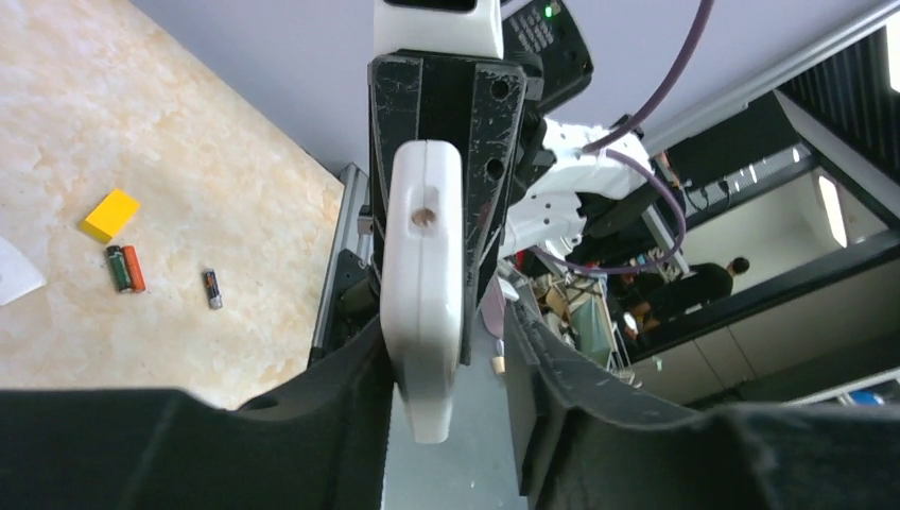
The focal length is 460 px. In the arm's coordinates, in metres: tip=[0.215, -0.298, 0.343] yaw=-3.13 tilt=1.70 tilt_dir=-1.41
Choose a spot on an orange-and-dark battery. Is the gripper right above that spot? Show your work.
Orange-and-dark battery: at (130, 254)
Going straight down, the gripper lands: below the image
Error right in the image ≈ -0.080 m
Error up in the image ≈ 0.210 m
Image right, in the arm's axes = (cos(yaw), sin(yaw)) = (cos(-3.13), sin(-3.13)) = (-1.000, -0.012)
Image up, in the arm's axes = (-sin(yaw), cos(yaw)) = (0.012, -1.000)
Move = error right · image right + error up · image up = -0.080 · (-1.000, -0.012) + 0.210 · (0.012, -1.000) = (0.083, -0.209) m
Target = tip + move = (0.215, -0.298) + (0.083, -0.209) = (0.298, -0.507) m
Length of the move = √(0.083² + (-0.209)²) = 0.225 m
Lined up (within 0.02 m)? 0.225 ≥ 0.02, so no
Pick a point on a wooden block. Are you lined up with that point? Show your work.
Wooden block: at (107, 218)
Going straight down, the gripper lands: below the image
Error right in the image ≈ -0.111 m
Error up in the image ≈ 0.227 m
Image right, in the arm's axes = (cos(yaw), sin(yaw)) = (cos(-3.13), sin(-3.13)) = (-1.000, -0.012)
Image up, in the arm's axes = (-sin(yaw), cos(yaw)) = (0.012, -1.000)
Move = error right · image right + error up · image up = -0.111 · (-1.000, -0.012) + 0.227 · (0.012, -1.000) = (0.114, -0.226) m
Target = tip + move = (0.215, -0.298) + (0.114, -0.226) = (0.329, -0.524) m
Length of the move = √(0.114² + (-0.226)²) = 0.253 m
Lined up (within 0.02 m)? 0.253 ≥ 0.02, so no
